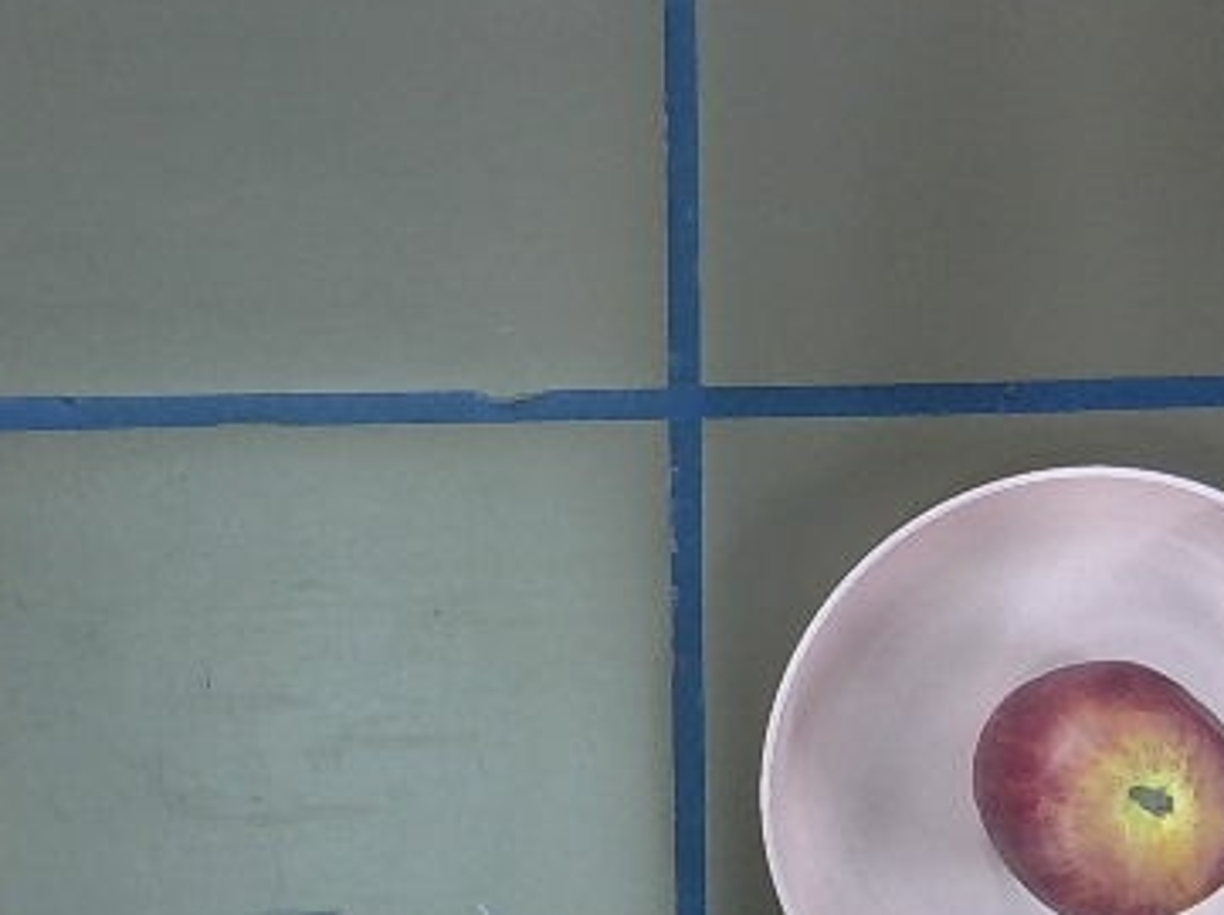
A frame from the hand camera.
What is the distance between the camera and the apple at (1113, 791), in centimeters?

Close to 43.2 cm.

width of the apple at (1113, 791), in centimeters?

About 7.8 cm, judging by the image.

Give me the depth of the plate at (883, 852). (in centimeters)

The depth is 50.2 cm.

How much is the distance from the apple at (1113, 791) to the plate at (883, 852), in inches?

roughly 3.7 in

